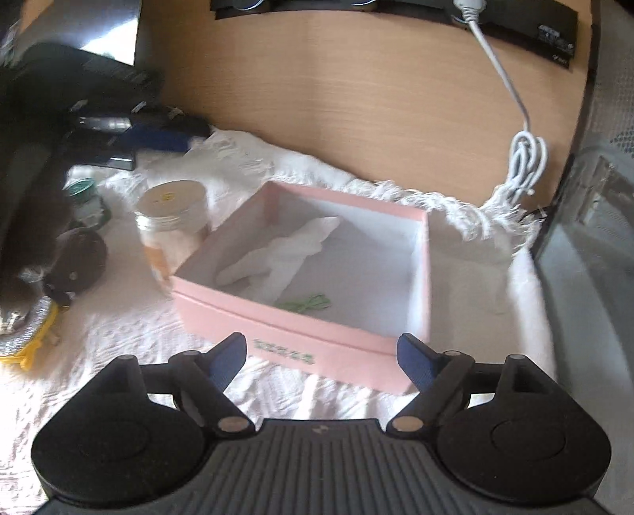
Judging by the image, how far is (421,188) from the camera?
373 mm

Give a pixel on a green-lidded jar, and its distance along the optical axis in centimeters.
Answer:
(83, 194), 31.5 centimeters

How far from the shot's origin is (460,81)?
27.1cm

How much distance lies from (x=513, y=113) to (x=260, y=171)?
1.137 feet

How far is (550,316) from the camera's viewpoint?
0.702 feet

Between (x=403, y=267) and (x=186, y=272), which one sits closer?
(x=186, y=272)

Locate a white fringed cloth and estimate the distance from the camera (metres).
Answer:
(357, 186), 0.357 metres

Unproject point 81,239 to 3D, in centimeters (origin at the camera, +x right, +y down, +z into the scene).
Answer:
(-27.7, -3.3, 25.8)

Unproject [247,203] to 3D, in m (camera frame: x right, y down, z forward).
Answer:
(-0.081, -0.073, 0.318)

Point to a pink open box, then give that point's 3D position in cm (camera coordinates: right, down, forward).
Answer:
(277, 337), at (-3.1, 5.1, 21.4)

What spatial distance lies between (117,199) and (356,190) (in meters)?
0.379

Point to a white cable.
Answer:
[523, 159]

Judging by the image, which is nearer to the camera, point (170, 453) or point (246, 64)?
point (170, 453)

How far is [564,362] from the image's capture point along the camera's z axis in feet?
0.581

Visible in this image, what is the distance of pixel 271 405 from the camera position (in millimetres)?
211

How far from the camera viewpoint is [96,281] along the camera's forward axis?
29.3cm

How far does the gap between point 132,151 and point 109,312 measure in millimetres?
231

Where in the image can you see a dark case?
(594,222)

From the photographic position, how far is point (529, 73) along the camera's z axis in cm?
22.3

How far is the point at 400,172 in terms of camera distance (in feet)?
1.227

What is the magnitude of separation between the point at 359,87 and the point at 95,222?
417mm

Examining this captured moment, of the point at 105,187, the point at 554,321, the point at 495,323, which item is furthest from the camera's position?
the point at 105,187

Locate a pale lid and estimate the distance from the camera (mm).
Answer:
(172, 198), 252 mm
